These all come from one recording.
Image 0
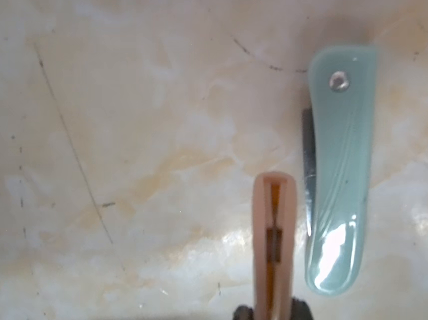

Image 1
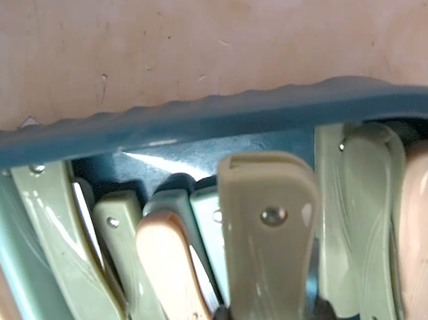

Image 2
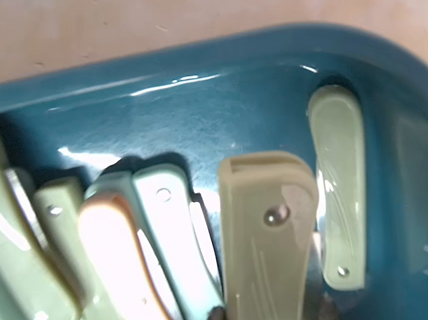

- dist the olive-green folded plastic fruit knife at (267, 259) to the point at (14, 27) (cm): 13.4
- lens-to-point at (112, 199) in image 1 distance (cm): 16.4
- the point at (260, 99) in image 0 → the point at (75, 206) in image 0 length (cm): 9.9
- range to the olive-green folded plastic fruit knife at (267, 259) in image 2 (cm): 8.7
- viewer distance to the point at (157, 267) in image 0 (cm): 16.9
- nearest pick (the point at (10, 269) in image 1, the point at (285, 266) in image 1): point at (285, 266) in image 1
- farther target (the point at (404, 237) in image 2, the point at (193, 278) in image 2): point at (193, 278) in image 2
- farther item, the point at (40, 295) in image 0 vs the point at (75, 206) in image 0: point at (40, 295) in image 0
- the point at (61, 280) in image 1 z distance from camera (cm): 16.6
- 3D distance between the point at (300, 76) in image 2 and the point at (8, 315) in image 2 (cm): 16.2
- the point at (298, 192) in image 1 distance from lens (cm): 7.3
